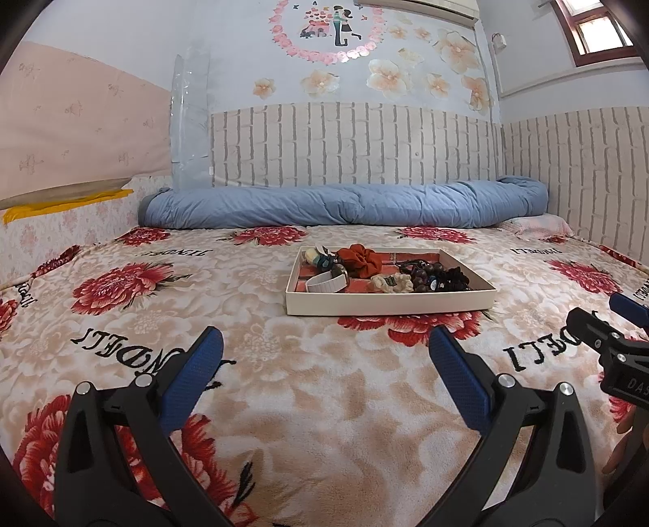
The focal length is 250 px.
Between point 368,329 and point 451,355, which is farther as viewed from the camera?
point 368,329

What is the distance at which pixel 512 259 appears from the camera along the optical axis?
54.6 centimetres

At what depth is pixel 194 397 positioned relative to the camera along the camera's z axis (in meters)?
0.07

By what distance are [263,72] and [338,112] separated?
1.717ft

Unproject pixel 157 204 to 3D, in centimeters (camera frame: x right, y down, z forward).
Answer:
(-76.4, -24.9, 95.0)

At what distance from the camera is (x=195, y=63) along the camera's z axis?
1.06 m

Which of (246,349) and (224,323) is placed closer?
(246,349)

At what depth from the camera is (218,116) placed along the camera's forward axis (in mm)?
1209

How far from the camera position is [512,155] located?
3.790ft

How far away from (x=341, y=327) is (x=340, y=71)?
1.42 metres

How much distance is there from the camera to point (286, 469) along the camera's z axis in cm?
12.7

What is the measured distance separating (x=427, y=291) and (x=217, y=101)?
58.95 inches

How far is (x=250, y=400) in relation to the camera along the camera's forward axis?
0.628 feet

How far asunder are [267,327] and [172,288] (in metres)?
0.23

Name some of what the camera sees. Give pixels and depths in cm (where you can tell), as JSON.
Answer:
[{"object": "white band", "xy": [327, 281]}, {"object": "red scrunchie", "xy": [361, 260], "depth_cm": 45.5}, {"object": "shallow cream tray", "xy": [390, 306], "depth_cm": 33.4}, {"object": "cream scrunchie", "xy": [392, 283], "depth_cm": 40.9}, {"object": "rolled blue duvet", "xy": [345, 207], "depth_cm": 94.8}, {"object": "floral blanket", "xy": [260, 365], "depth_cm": 24.1}]

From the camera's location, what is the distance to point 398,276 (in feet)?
1.35

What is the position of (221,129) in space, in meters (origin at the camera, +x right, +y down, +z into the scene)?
(-0.599, -0.746, 1.235)
